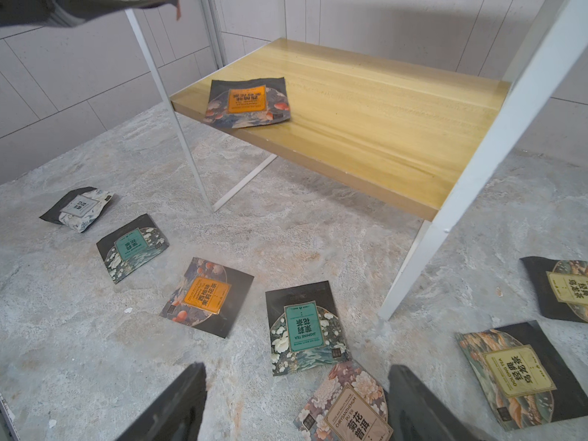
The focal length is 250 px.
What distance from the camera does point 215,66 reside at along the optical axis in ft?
2.655

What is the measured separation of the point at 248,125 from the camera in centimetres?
22.7

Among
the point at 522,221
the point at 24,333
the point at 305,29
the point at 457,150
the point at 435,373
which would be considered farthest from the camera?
the point at 305,29

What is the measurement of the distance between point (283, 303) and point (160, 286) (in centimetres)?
16.4

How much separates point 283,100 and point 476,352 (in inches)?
12.13

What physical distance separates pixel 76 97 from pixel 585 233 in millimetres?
962

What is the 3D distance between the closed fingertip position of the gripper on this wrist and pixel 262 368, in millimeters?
187

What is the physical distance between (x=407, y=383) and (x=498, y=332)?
261 millimetres

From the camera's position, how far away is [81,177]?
488 mm

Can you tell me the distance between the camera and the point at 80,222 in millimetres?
402

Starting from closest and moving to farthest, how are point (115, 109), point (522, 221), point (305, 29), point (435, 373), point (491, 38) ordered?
1. point (435, 373)
2. point (522, 221)
3. point (491, 38)
4. point (305, 29)
5. point (115, 109)

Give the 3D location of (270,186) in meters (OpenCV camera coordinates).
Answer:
(-0.041, -0.052, 0.428)

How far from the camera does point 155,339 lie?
0.914 feet

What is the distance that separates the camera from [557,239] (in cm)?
32.4

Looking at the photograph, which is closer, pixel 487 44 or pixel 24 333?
pixel 24 333

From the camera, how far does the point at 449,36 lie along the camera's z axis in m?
0.442

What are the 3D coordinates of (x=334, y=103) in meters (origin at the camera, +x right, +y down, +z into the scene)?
(0.040, -0.105, 0.245)

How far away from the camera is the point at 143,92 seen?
68.6 cm

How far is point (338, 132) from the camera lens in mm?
212

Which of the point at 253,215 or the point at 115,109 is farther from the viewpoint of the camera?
the point at 115,109

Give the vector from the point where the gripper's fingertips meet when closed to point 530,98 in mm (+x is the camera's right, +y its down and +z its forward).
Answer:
(91, -100, 6)

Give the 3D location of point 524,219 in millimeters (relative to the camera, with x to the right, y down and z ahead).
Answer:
(328, -1, 349)

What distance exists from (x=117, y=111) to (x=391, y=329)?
77.6 centimetres

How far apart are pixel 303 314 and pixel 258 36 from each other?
0.684 m

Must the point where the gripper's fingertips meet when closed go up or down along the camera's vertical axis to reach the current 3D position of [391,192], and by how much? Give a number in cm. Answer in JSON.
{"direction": "up", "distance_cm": 7.2}

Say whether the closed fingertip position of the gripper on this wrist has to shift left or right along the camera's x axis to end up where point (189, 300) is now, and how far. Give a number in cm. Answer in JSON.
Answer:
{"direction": "left", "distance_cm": 13.1}

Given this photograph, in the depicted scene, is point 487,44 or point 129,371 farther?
point 487,44
